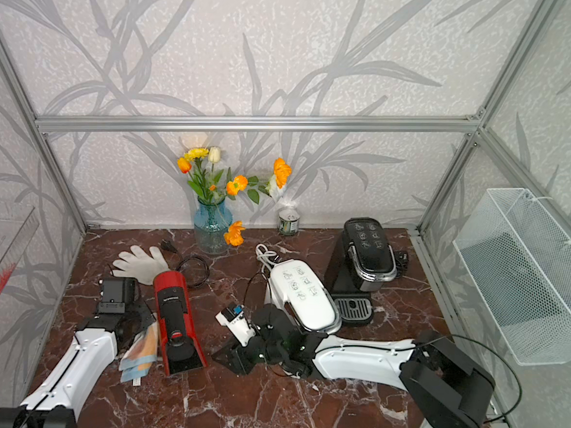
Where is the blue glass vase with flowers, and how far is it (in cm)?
(214, 230), 107.8 cm
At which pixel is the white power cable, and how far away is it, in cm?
(264, 255), 111.2 cm
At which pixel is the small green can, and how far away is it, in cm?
(289, 220), 118.0 cm
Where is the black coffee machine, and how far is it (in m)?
(359, 261), 0.844 m
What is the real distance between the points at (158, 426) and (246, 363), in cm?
27.0
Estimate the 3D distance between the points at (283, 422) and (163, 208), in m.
0.764
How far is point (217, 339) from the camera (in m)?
0.973
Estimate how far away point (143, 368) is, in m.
0.776
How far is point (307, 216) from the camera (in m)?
1.242
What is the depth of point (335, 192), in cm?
117.9
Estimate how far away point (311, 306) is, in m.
0.766
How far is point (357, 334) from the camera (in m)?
0.983
